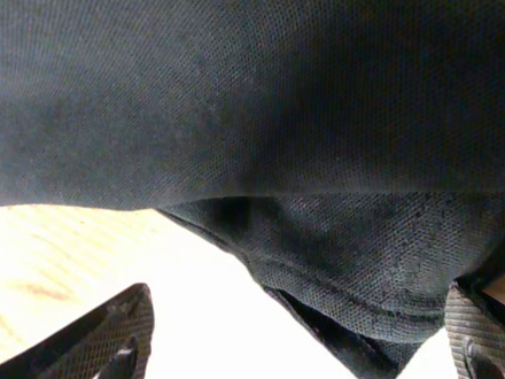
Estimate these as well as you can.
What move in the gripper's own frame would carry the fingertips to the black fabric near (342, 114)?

0.010 metres to the right, 0.050 metres up, 0.006 metres forward.

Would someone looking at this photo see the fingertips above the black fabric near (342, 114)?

No.

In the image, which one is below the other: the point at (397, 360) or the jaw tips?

The point at (397, 360).

